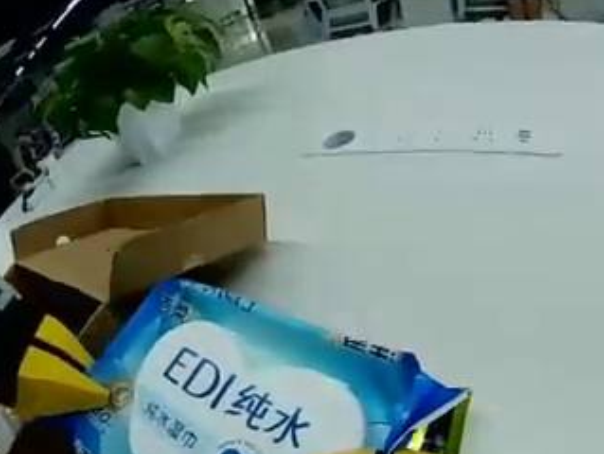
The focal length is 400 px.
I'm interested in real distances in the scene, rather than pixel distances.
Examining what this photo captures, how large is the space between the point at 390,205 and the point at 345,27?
3262 mm

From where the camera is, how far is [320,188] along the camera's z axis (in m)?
0.399

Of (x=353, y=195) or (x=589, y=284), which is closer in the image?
(x=589, y=284)

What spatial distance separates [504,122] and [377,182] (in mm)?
160

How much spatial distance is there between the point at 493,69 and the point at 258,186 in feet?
1.242

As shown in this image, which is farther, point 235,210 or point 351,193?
point 351,193

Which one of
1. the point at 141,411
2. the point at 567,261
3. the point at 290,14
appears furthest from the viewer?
the point at 290,14

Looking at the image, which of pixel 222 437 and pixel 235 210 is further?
pixel 235 210

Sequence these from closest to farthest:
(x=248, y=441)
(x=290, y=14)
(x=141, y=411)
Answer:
(x=248, y=441)
(x=141, y=411)
(x=290, y=14)

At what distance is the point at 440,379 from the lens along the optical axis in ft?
0.638

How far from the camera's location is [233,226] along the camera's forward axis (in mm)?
305

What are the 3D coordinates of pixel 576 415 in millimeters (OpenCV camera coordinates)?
(131, 91, 144)

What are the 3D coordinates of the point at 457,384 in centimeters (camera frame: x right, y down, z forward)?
(8.1, 8.4, 18.7)

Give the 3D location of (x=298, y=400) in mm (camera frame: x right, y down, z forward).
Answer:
(-3, 63, 137)

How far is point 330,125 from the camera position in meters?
0.520

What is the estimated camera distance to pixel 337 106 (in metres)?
0.569

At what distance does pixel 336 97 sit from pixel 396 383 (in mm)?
545

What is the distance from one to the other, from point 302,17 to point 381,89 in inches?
197.12

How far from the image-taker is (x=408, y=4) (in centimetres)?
264.7

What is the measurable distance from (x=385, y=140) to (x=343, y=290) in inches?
8.55

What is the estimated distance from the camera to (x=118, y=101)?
2.059 ft

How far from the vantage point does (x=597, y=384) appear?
14.9cm

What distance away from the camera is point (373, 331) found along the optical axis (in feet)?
0.782
